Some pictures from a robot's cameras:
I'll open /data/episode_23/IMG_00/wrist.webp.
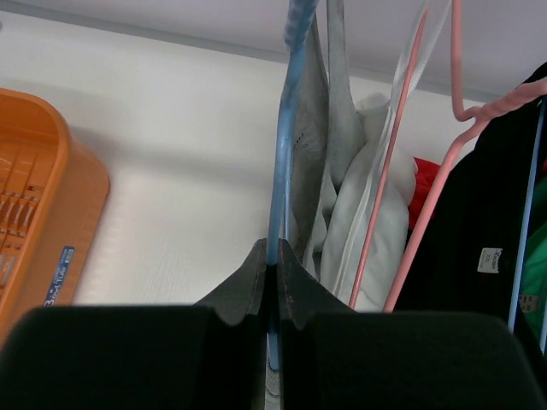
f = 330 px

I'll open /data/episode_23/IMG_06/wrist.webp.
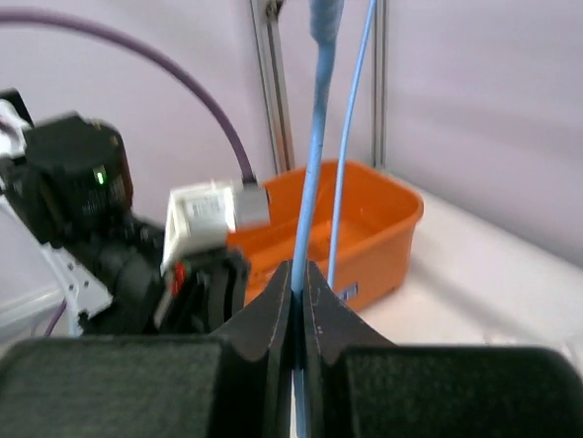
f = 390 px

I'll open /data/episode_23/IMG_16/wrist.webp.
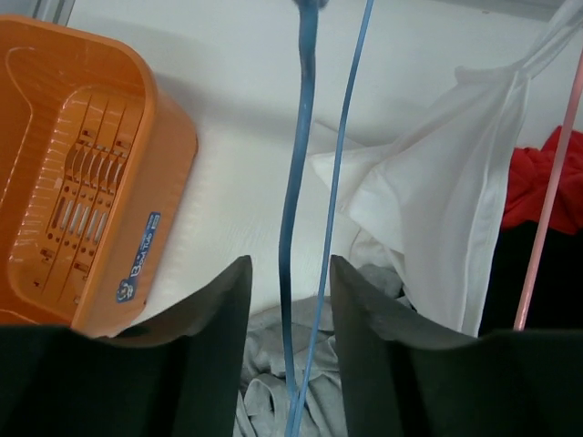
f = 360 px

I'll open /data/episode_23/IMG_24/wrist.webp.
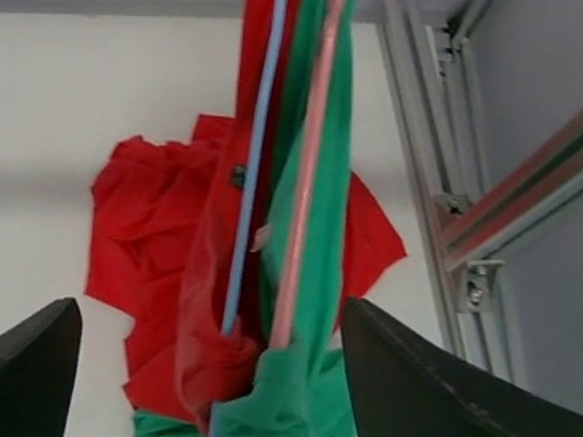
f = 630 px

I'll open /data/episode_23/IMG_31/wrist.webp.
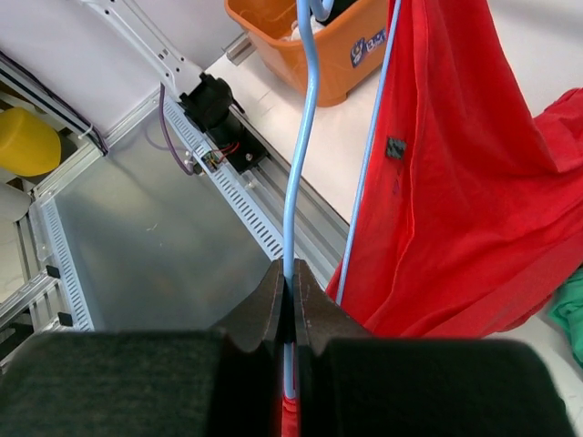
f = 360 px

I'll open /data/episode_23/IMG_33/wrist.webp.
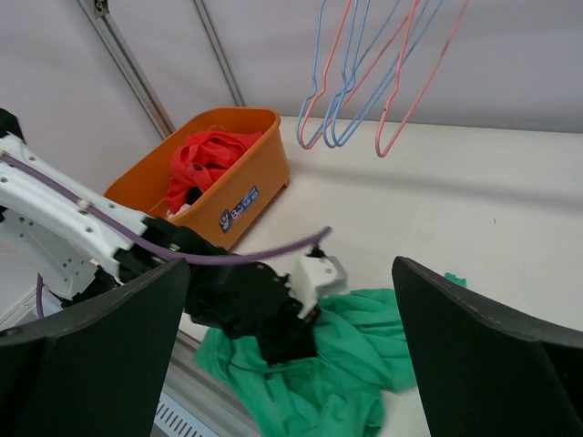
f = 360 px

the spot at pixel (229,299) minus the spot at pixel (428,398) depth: 241mm
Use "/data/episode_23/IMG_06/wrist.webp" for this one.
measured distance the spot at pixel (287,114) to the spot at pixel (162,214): 341mm
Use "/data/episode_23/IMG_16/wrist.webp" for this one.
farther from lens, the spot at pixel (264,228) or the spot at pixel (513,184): The spot at pixel (264,228)
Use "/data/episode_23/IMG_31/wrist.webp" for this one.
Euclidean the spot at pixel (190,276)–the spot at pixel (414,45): 516mm
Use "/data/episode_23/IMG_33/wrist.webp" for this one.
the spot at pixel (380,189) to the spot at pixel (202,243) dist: 469mm
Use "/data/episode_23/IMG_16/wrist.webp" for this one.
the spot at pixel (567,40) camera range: 194mm
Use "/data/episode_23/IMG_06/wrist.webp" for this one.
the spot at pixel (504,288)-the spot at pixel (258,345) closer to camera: The spot at pixel (258,345)
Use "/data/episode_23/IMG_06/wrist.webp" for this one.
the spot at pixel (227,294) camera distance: 262mm
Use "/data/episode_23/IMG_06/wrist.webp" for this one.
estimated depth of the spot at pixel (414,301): 689mm
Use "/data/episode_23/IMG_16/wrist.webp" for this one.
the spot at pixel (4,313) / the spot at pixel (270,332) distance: 370mm
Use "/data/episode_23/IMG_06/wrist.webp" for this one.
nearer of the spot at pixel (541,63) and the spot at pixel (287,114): The spot at pixel (541,63)
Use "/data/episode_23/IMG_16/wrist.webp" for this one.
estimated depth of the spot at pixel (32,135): 524mm
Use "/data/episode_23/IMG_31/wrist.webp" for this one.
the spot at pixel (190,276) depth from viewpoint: 616mm
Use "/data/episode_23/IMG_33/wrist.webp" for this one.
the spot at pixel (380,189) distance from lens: 755mm
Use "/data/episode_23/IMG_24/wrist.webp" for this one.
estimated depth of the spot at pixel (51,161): 632mm
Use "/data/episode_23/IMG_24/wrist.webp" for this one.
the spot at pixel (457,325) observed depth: 608mm
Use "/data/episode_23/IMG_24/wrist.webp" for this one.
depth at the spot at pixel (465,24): 785mm
